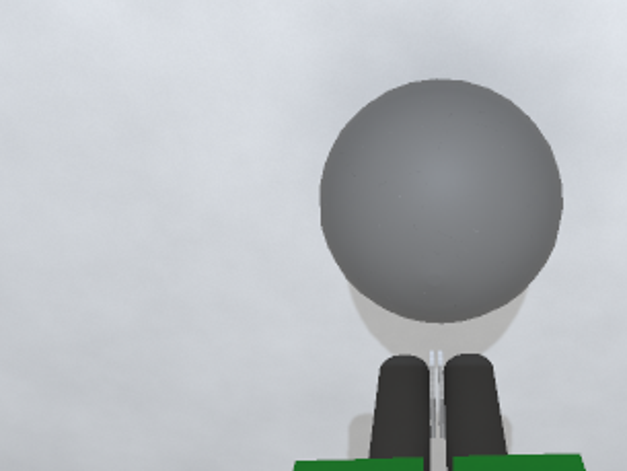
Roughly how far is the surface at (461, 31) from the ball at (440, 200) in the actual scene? 6.4 centimetres
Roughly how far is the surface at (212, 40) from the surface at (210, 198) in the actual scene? 5.8 centimetres
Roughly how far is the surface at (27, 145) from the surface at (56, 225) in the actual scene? 3.3 centimetres
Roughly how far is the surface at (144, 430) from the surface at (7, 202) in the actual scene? 12.8 centimetres
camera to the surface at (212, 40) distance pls 19.6 centimetres
